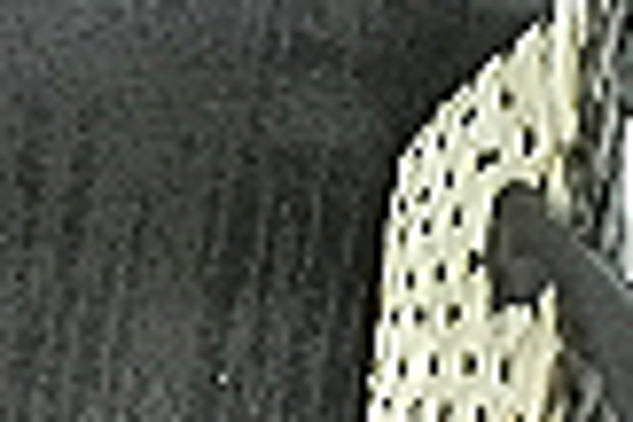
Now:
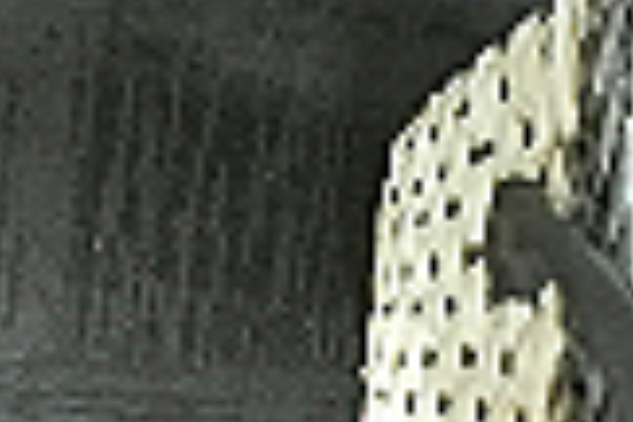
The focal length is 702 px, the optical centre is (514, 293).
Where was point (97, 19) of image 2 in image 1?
[237, 126]
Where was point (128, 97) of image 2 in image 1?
[264, 212]
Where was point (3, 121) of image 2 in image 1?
[131, 241]
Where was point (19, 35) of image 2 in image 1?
[154, 145]
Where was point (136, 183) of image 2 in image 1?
[269, 308]
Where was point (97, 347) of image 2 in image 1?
out of view
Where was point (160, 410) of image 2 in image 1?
out of view
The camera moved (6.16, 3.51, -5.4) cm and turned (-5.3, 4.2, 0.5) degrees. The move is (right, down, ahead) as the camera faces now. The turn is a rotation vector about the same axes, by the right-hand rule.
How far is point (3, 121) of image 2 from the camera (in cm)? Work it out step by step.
Same point in image 1: (131, 241)
Lens distortion: small
With the camera's turn undone = (131, 241) rotated by (5.3, -4.2, -0.5) degrees = (56, 175)
Parallax in y = 175 - 121 = 54 px
Pixels from centre = 175 - 293 = -118 px
Depth = (focal length * move down - pixels from centre * move ahead) / parallax = (702 * 3.51 - (-118) * (-5.4)) / 54 = (2464.02 - 637.2) / 54 = 1826.82 / 54 = 33.8 cm
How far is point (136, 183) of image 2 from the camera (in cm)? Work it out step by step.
Same point in image 1: (269, 308)
Lens distortion: small
With the camera's turn undone = (269, 308) rotated by (5.3, -4.2, -0.5) degrees = (209, 245)
Parallax in x = 209 - 136 = 73 px
Pixels from centre = 209 - 514 = -305 px
Depth = (focal length * move right - pixels from centre * move ahead) / parallax = (702 * 6.16 - (-305) * (-5.4)) / 73 = (4324.32 - 1647) / 73 = 2677.32 / 73 = 36.7 cm
